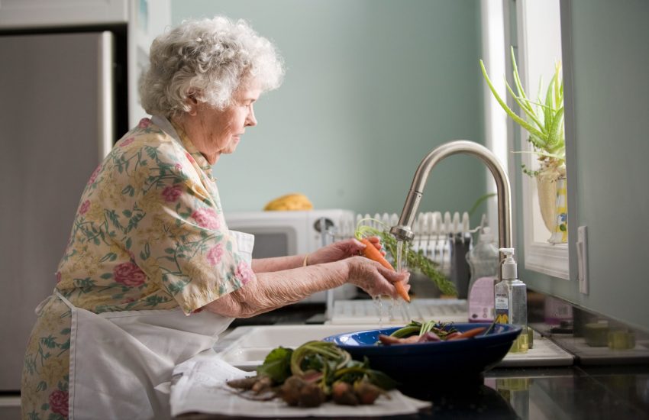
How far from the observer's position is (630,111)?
3.30 ft

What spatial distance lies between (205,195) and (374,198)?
206 centimetres

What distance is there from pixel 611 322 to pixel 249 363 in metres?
0.64

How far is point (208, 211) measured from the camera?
113cm

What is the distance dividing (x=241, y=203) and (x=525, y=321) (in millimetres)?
2166

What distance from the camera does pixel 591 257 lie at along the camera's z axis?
4.01 ft

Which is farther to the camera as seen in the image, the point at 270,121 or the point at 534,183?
the point at 270,121

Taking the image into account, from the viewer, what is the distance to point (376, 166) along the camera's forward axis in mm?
3180

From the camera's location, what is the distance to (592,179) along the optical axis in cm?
121

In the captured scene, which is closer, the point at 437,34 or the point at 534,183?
the point at 534,183

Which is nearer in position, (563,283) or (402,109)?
(563,283)

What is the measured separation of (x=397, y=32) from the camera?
319 centimetres

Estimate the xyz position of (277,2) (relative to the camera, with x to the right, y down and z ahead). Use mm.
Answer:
(-223, -983, 3289)

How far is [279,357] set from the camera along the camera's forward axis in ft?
2.84

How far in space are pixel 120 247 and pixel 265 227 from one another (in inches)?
55.2

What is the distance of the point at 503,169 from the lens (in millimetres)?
1271

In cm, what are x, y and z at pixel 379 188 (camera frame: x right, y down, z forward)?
(25, -10, 317)

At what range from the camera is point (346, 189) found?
319 cm

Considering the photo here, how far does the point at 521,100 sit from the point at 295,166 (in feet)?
5.47

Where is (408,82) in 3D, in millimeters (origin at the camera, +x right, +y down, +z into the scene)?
(384, -583, 3184)

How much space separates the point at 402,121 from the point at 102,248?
85.7 inches

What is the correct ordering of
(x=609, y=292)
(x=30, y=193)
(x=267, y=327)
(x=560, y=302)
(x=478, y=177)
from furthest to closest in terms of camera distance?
(x=478, y=177)
(x=30, y=193)
(x=267, y=327)
(x=560, y=302)
(x=609, y=292)

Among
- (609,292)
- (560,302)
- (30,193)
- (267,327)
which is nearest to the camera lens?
(609,292)
